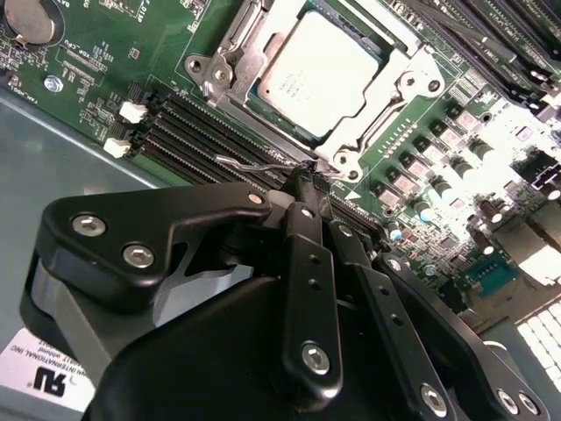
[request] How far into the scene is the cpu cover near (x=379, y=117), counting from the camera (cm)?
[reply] 16.1 cm
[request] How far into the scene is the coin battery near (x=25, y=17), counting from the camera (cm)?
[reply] 14.4 cm
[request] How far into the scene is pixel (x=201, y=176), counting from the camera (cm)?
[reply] 18.4 cm
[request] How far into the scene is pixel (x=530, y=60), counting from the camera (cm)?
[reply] 14.7 cm
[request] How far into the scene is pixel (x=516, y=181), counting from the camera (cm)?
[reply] 18.2 cm
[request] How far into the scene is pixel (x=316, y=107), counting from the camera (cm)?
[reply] 15.8 cm
